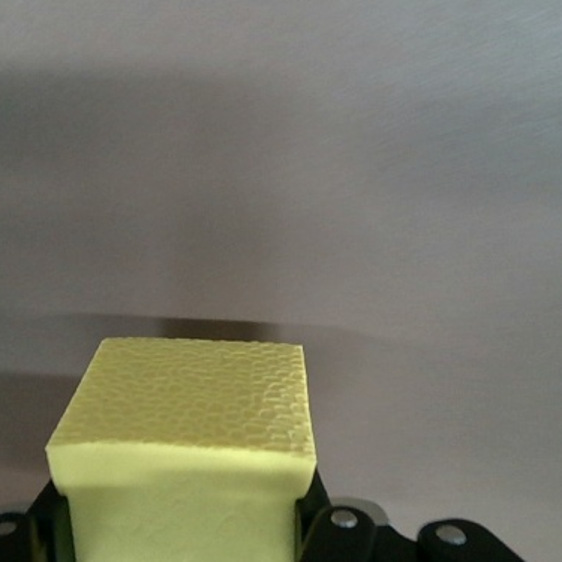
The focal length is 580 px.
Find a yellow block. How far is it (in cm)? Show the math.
Position in the image: (180, 448)
Opposite edges: (51, 475), (312, 475)
Size in the image = 312 − 51 = 261 px
Real size ≈ 5.5 cm
Distance from the camera = focal length × real size / size in the image = 580 × 5.5 / 261 = 12.2 cm
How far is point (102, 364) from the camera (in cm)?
15.5
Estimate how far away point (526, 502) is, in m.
0.209
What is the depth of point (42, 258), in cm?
19.5
